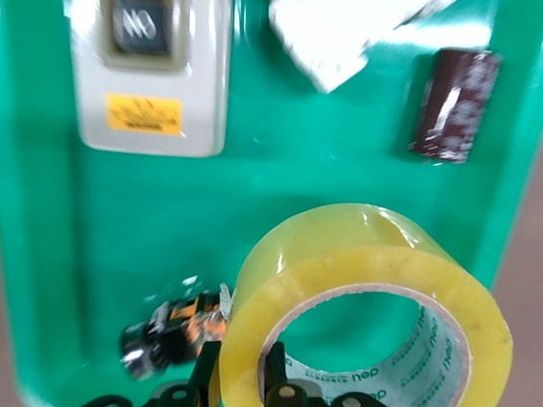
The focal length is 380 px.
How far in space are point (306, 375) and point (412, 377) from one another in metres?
0.048

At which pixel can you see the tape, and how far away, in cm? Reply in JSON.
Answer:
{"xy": [362, 315], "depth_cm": 24.3}

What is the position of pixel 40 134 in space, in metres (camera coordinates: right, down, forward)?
(-0.116, -0.035, 0.191)

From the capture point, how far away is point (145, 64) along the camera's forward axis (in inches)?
5.93

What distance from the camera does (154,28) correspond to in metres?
0.147

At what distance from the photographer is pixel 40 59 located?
0.184m

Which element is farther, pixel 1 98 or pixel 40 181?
pixel 40 181

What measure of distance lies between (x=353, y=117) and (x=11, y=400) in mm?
302

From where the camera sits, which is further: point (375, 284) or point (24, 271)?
point (24, 271)

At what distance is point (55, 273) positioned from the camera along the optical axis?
217mm

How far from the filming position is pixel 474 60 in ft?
0.578

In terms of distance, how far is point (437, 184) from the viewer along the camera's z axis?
0.218m

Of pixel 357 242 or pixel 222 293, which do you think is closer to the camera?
pixel 357 242

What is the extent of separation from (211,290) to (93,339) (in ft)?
0.291

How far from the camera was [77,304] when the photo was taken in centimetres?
23.8

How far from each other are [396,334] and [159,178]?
0.591 ft

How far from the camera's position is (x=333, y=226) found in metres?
0.136

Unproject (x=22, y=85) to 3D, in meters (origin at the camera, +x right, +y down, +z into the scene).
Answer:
(-0.117, -0.055, 0.178)
